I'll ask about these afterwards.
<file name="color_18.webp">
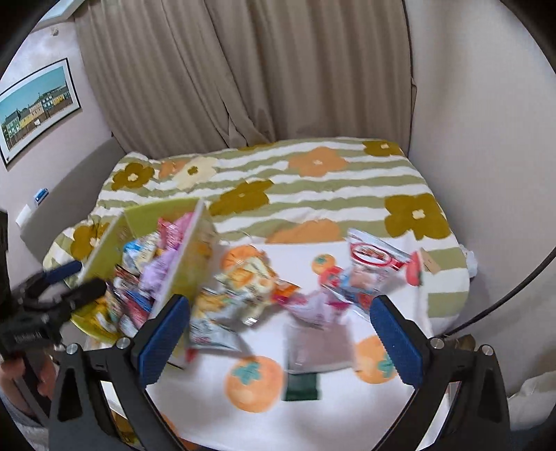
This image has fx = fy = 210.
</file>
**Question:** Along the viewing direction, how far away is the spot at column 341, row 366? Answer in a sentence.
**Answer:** From where the picture was taken, the spot at column 341, row 366 is about 24.7 cm away.

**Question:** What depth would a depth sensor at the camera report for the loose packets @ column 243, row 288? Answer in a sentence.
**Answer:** The range from the camera to the loose packets @ column 243, row 288 is 32.6 cm.

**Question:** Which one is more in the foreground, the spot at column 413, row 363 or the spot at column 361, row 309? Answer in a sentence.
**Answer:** Of the two, the spot at column 413, row 363 and the spot at column 361, row 309, the one nearest the camera is the spot at column 413, row 363.

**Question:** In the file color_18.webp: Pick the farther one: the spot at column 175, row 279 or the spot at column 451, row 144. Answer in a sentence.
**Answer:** Of the spot at column 175, row 279 and the spot at column 451, row 144, the more remote from the camera is the spot at column 451, row 144.

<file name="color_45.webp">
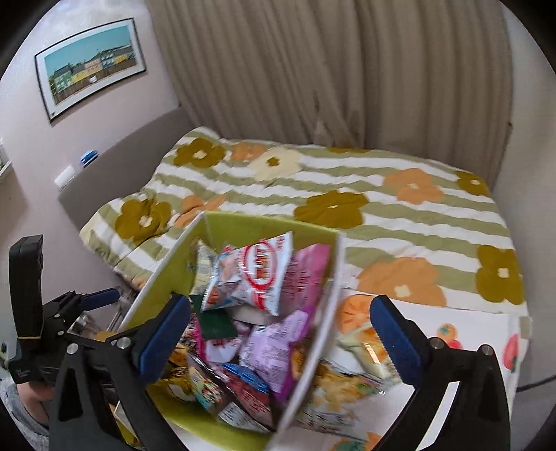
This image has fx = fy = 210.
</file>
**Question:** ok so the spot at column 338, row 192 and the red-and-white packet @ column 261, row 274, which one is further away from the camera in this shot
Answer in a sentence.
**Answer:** Between the spot at column 338, row 192 and the red-and-white packet @ column 261, row 274, the greater distance from the camera belongs to the spot at column 338, row 192.

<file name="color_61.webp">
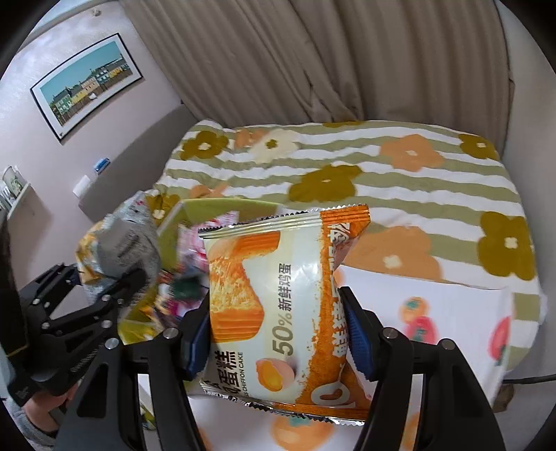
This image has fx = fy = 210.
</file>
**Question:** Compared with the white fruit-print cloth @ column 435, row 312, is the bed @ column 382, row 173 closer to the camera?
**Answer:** No

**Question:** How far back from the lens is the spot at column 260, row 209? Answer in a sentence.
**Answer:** The depth of the spot at column 260, row 209 is 34.9 cm.

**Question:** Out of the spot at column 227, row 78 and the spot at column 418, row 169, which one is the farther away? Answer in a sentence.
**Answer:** Between the spot at column 227, row 78 and the spot at column 418, row 169, the object deeper in the scene is the spot at column 227, row 78.

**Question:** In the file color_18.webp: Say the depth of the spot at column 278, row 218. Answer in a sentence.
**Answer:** Seen from the camera, the spot at column 278, row 218 lies at a depth of 75.0 cm.

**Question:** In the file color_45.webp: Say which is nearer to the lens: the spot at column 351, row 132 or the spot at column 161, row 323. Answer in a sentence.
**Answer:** Of the spot at column 351, row 132 and the spot at column 161, row 323, the camera is closer to the spot at column 161, row 323.

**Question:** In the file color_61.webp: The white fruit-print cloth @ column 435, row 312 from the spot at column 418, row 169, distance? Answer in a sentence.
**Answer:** As the crow flies, the white fruit-print cloth @ column 435, row 312 to the spot at column 418, row 169 is 62.0 cm.

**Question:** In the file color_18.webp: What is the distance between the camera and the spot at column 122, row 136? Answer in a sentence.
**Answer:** Seen from the camera, the spot at column 122, row 136 lies at a depth of 119.7 cm.

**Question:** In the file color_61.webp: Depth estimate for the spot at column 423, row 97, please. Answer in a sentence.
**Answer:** The spot at column 423, row 97 has a depth from the camera of 75.1 cm.

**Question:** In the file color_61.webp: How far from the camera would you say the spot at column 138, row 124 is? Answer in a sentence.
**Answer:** The range from the camera to the spot at column 138, row 124 is 106.1 cm.

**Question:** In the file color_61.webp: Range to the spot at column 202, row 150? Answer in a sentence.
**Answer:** The camera sees the spot at column 202, row 150 at a depth of 114.4 cm.

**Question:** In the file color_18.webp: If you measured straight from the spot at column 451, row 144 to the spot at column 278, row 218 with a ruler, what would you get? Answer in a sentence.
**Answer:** The spot at column 451, row 144 and the spot at column 278, row 218 are 85.6 cm apart.

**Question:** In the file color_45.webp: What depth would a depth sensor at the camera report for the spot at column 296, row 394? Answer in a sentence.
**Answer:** The spot at column 296, row 394 lies at roughly 16.1 cm from the camera.

